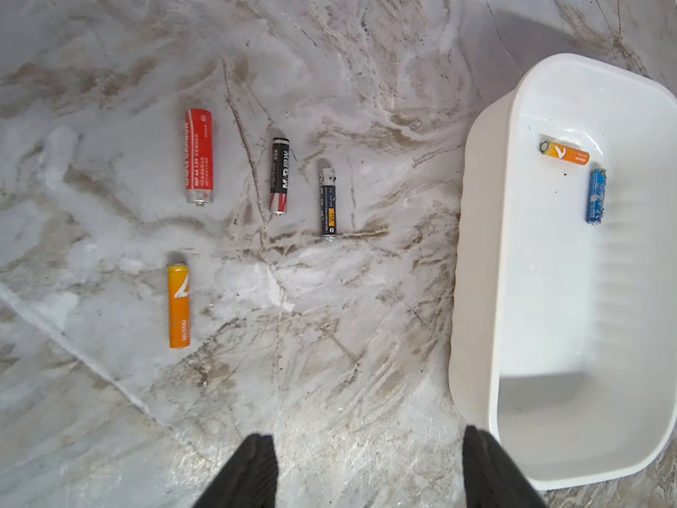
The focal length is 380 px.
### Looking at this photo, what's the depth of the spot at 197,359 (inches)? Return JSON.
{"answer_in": 9.2}

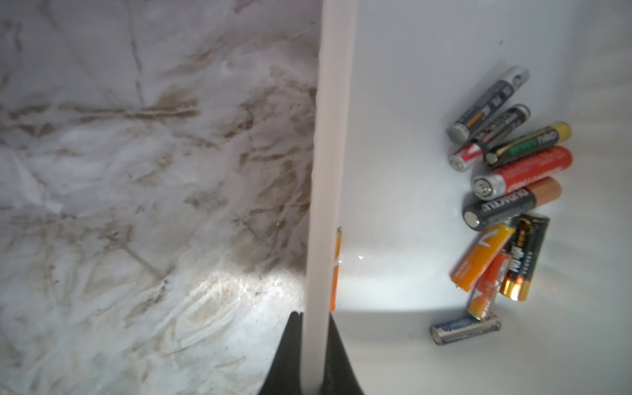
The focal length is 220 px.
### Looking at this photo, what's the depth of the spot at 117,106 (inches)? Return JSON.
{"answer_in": 4.0}

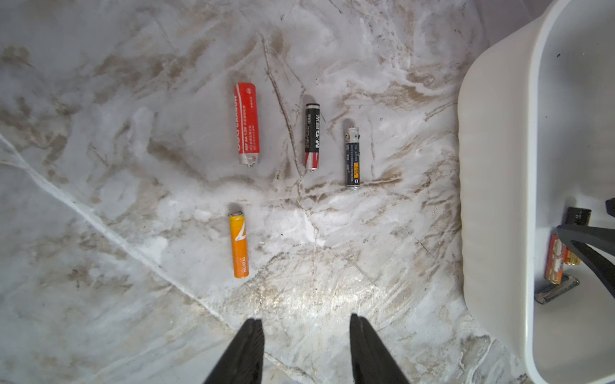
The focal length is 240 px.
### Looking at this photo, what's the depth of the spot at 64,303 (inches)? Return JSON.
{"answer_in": 6.2}

